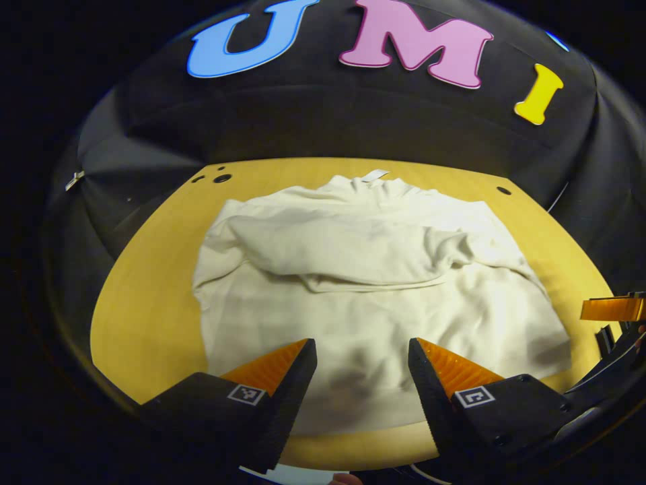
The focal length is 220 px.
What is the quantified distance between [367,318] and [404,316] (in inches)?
1.65

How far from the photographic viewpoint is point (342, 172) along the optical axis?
1.745 ft

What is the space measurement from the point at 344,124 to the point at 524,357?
2.156 ft

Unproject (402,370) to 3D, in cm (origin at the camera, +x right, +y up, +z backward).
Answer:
(7.2, -14.5, -16.8)

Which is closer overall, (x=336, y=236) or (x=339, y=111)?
(x=336, y=236)

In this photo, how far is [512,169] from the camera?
498 millimetres

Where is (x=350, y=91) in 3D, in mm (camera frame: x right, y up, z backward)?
(43, 419, -403)

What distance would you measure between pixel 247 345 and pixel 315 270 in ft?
0.402

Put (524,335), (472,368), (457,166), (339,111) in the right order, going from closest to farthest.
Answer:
1. (472,368)
2. (524,335)
3. (339,111)
4. (457,166)

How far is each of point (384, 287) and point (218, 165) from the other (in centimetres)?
70.7

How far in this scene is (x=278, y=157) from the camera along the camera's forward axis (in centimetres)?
62.0

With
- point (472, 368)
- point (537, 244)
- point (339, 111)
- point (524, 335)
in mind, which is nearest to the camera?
point (472, 368)

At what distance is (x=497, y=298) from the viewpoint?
0.190m

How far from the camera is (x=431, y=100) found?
0.385 metres

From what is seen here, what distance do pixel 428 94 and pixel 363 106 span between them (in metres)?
0.174

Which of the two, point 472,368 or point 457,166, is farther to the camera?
point 457,166

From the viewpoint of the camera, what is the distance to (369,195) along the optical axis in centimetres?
41.8

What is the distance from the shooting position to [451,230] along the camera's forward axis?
305 millimetres

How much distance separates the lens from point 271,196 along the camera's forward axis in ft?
1.390

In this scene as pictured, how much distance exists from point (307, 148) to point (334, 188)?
255 millimetres

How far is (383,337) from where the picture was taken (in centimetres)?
19.8

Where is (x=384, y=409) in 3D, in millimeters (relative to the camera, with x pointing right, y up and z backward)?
(47, -178, -139)
